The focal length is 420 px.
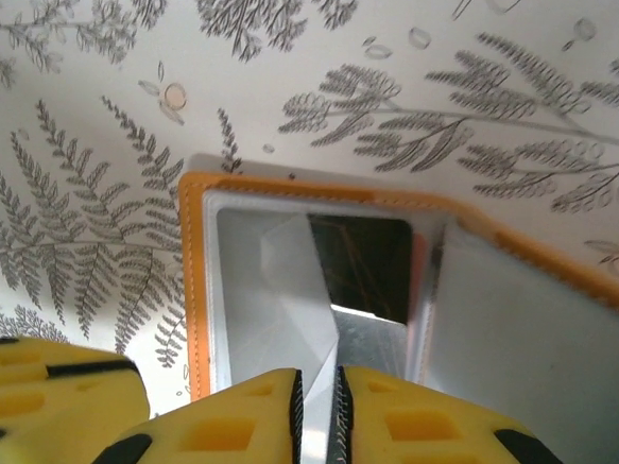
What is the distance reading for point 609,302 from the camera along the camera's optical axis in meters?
0.087

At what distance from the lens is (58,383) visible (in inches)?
3.91

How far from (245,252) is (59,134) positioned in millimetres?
83

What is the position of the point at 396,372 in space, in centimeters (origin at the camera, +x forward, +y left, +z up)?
(11.5, -2.4, -3.9)

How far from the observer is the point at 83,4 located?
126 mm

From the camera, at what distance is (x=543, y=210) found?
10.0cm

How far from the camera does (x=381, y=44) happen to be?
10.1 cm

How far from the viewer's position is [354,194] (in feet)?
0.369

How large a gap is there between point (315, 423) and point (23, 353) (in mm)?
85

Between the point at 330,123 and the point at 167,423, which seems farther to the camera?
the point at 330,123

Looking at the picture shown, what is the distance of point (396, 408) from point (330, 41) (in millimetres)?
86

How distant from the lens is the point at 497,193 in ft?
0.335

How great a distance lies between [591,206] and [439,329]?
0.154ft

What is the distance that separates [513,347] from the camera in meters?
0.096

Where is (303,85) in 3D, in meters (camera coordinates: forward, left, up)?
(0.110, 0.002, 0.039)

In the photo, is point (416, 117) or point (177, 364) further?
point (177, 364)

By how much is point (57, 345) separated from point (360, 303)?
0.288 ft

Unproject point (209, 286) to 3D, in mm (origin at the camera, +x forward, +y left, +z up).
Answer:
(132, 32, -17)

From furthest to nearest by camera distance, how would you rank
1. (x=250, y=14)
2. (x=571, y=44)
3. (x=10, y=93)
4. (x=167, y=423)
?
(x=10, y=93) > (x=250, y=14) > (x=571, y=44) > (x=167, y=423)

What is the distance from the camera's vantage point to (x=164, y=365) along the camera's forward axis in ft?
0.526

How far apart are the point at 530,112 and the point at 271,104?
66 mm

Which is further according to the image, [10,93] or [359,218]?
[10,93]

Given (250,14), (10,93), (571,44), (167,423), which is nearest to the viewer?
(167,423)
